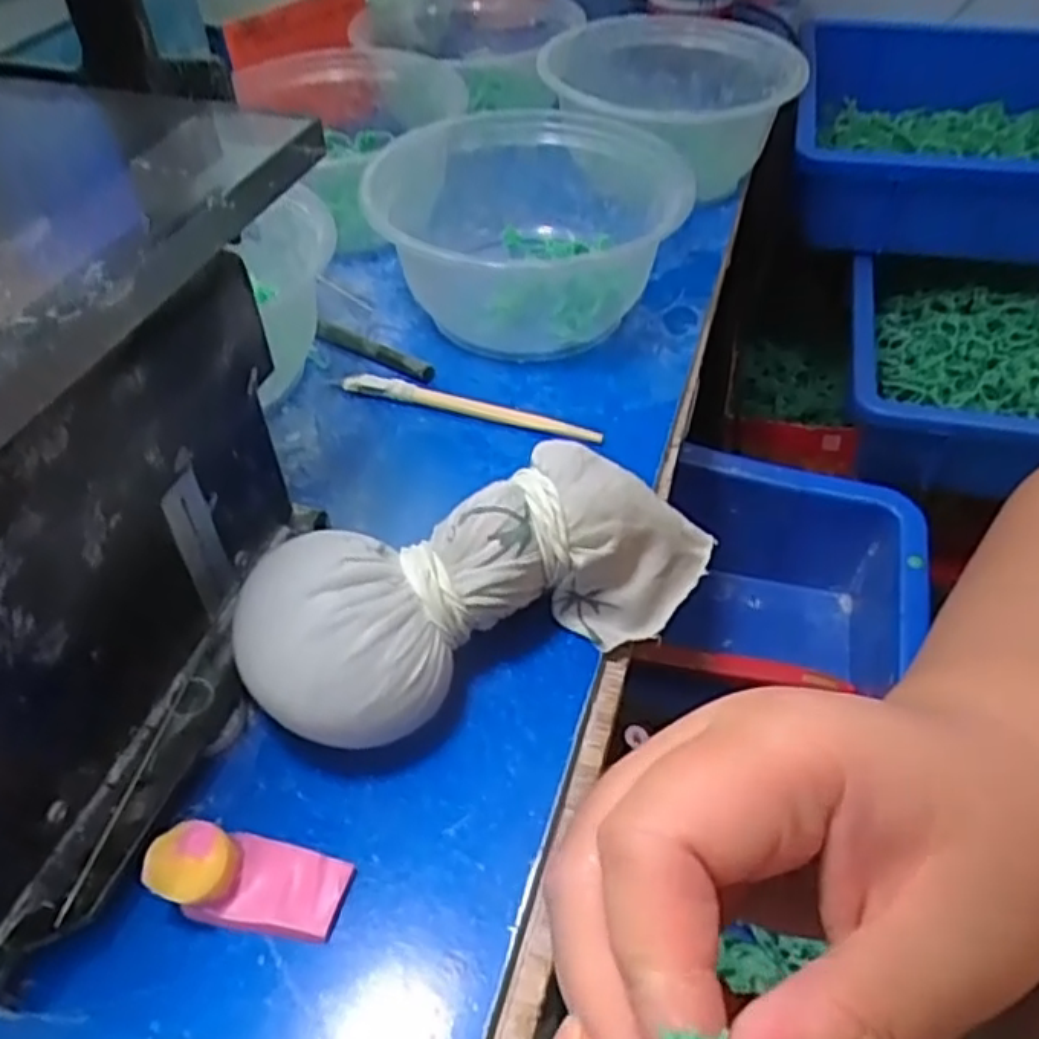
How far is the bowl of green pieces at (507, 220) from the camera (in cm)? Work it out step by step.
Edges: (359, 194), (696, 194)
True size across the line of sight ≈ 15.3 cm
Apparent size = 696 - 359 = 337 px
Focal length ≈ 850 px
Depth = focal length * true size / apparent size = 850 * 15.3 / 337 = 38.6 cm
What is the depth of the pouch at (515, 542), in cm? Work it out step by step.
Edges: (245, 687), (682, 514)
True size across the line of sight ≈ 14.1 cm
Apparent size = sqrt((682 - 245)^2 + (687 - 514)^2) = 470 px
Depth = focal length * true size / apparent size = 850 * 14.1 / 470 = 25.5 cm
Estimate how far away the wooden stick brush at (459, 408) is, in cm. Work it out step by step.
Edges: (344, 378), (602, 434)
True size across the line of sight ≈ 10.6 cm
Apparent size = sqrt((602 - 344)^2 + (434 - 378)^2) = 264 px
Depth = focal length * true size / apparent size = 850 * 10.6 / 264 = 34.1 cm
